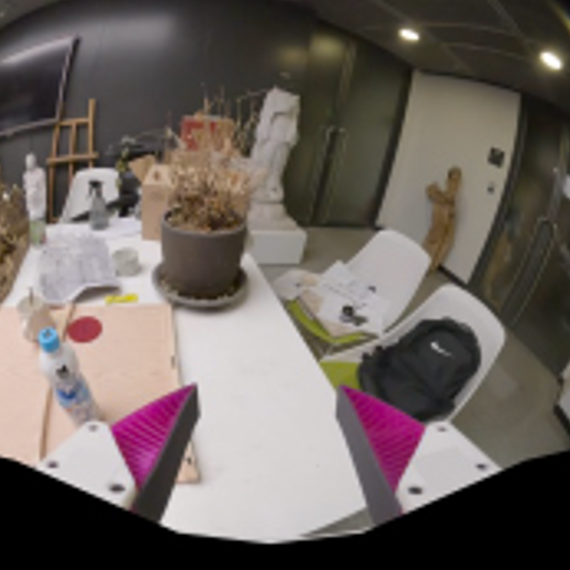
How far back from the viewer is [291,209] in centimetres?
349.9

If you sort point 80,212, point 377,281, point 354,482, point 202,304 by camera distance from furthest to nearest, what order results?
point 80,212 > point 377,281 > point 202,304 > point 354,482

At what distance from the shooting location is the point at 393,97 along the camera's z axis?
10.291 ft

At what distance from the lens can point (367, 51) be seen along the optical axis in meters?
2.588

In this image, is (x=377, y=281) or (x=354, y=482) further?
(x=377, y=281)

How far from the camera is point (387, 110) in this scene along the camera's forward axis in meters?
3.222

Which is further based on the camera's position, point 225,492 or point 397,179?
point 397,179

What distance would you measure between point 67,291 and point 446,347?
120.3 centimetres

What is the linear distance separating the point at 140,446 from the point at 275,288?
4.348 ft

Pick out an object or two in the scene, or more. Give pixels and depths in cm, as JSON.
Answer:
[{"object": "table", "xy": [265, 410], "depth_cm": 50.4}, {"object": "chair", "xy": [462, 317], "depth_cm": 95.5}]

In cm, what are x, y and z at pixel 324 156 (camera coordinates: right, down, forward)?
(49.7, -157.0, 326.4)

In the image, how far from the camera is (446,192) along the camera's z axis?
9.357 ft

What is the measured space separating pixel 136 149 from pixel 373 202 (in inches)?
131.02

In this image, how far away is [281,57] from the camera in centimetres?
219.3

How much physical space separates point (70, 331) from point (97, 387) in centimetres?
18.6

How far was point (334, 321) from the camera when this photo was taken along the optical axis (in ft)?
4.087

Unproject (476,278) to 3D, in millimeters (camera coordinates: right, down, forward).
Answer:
(2370, -74, 2984)

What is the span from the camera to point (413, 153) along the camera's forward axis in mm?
3478
